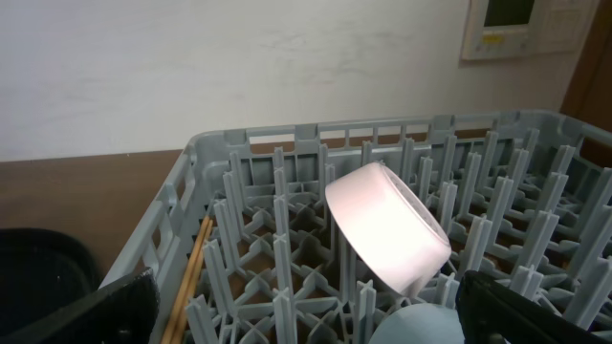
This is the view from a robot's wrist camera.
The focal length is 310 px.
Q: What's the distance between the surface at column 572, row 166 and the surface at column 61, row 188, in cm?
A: 75.3
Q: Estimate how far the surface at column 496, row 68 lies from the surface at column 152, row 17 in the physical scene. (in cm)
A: 63.5
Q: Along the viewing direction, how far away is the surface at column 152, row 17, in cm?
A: 51.5
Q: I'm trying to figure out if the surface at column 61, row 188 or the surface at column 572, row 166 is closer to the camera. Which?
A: surface at column 572, row 166
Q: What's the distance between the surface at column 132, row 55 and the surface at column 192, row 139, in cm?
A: 26.8
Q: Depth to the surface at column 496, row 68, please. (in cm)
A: 59.6
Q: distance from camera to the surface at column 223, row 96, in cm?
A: 58.6
